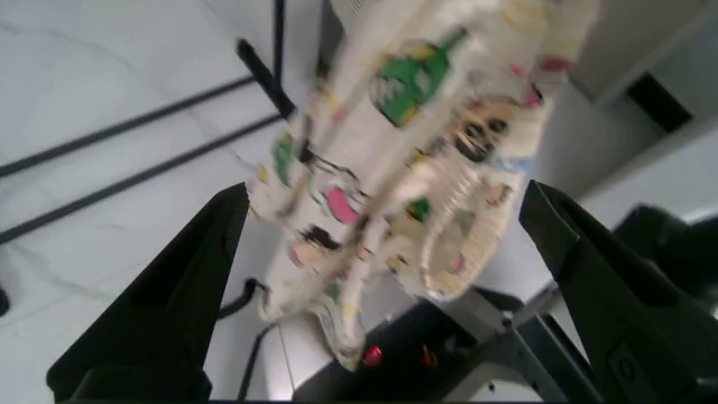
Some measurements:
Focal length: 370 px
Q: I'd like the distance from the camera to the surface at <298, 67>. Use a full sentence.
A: From the lens, the surface at <298, 67> is about 1.058 m away.
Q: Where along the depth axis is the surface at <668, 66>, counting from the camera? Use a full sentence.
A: The surface at <668, 66> lies at roughly 1.243 m from the camera.
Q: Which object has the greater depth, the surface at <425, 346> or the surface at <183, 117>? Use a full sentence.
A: Between the surface at <183, 117> and the surface at <425, 346>, the one that lies farther from the camera is the surface at <183, 117>.
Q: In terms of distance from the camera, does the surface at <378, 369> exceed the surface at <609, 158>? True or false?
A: False
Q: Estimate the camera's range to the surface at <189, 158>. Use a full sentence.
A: Seen from the camera, the surface at <189, 158> lies at a depth of 0.860 m.
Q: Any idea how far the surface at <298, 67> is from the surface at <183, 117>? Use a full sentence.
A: The estimated distance from the surface at <183, 117> to the surface at <298, 67> is 0.355 m.
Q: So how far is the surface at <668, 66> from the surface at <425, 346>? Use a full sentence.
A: The estimated distance from the surface at <425, 346> to the surface at <668, 66> is 1.364 m.
